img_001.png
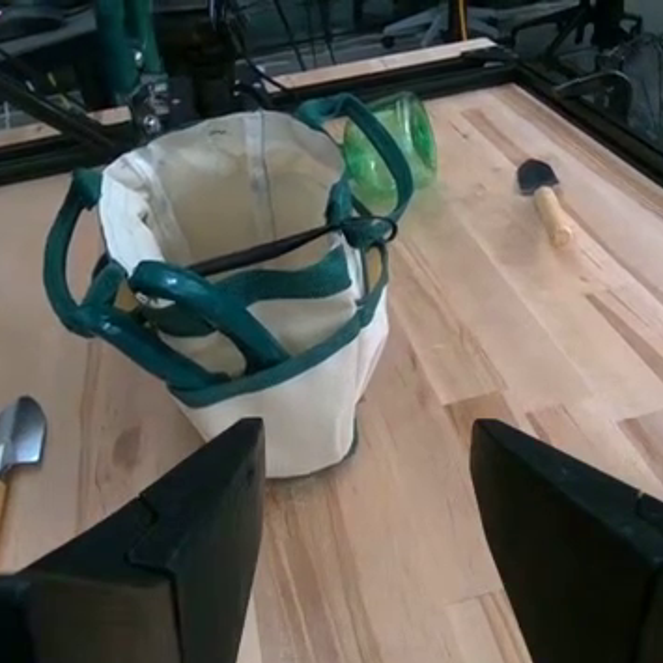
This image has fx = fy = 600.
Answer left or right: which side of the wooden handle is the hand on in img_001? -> left
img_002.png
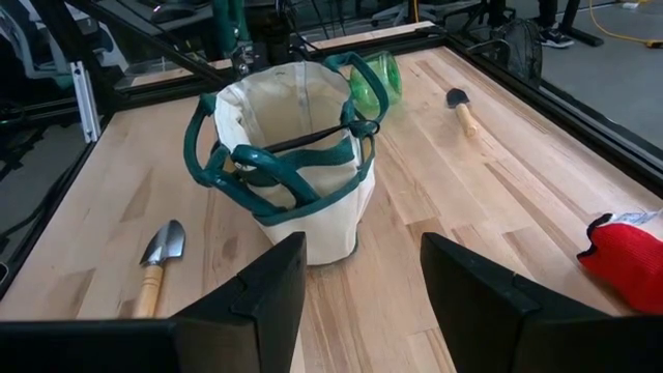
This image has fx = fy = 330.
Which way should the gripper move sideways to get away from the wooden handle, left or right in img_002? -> left
